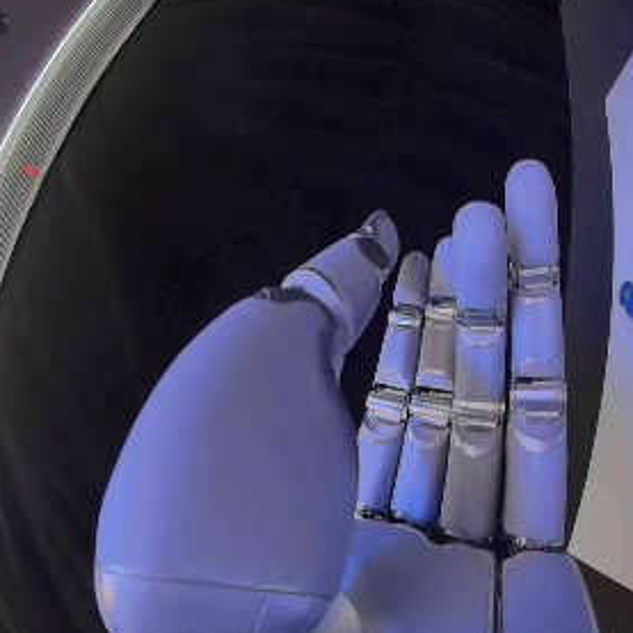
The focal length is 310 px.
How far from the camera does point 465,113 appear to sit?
634 mm

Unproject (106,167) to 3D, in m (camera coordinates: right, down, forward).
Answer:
(-0.658, -0.379, 0.816)

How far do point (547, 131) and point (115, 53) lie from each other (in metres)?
1.550

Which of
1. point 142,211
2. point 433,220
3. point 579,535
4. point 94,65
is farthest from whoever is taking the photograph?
point 94,65

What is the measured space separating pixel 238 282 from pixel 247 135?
0.315 meters

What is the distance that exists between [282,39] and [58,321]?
3.013 ft

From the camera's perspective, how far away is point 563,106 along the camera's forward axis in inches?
23.49

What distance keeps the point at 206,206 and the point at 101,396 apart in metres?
0.449

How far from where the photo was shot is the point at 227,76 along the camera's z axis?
795 mm

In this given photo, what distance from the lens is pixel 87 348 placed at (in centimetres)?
68.3

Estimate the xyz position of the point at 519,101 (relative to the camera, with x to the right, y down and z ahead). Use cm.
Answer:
(50.5, -44.3, 61.8)

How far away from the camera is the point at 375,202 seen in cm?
62.1

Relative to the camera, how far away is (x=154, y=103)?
83.7 cm

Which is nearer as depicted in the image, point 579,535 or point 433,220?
point 579,535

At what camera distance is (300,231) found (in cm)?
63.8

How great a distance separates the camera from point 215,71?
0.811 m

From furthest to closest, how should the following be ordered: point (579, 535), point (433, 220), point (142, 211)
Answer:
point (142, 211) → point (433, 220) → point (579, 535)

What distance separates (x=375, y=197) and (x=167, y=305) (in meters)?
0.491

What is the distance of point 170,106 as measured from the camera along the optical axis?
2.677 ft

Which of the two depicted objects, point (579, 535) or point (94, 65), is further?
point (94, 65)

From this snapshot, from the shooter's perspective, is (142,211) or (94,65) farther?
(94,65)

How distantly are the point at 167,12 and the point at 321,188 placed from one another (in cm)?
106.1

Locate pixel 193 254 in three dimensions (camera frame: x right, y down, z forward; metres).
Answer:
(-0.281, -0.114, 0.676)
